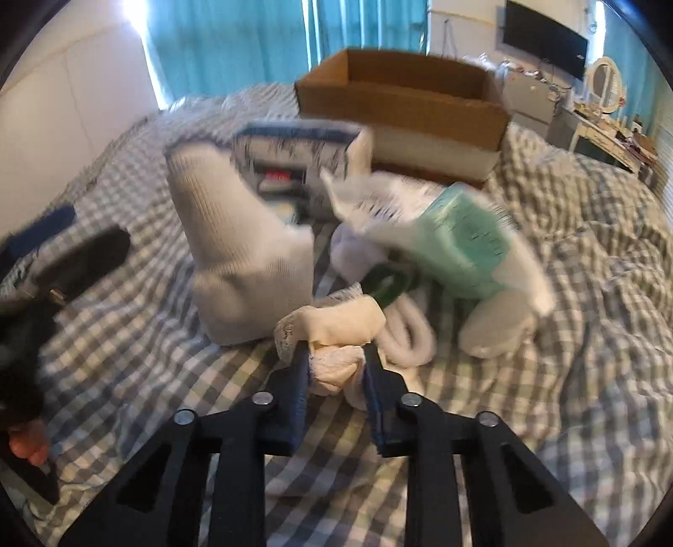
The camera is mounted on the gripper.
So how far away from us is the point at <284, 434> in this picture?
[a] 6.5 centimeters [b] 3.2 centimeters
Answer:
[a]
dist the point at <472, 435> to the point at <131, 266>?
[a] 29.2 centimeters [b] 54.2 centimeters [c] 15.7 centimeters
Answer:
[a]
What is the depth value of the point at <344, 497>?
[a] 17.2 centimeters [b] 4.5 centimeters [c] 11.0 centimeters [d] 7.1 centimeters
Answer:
[c]
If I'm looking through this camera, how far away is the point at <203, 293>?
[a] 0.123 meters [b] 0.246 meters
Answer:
[a]
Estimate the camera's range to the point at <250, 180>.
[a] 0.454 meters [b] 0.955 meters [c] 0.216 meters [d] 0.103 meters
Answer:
[c]
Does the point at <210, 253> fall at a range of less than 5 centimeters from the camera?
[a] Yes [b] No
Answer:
[b]
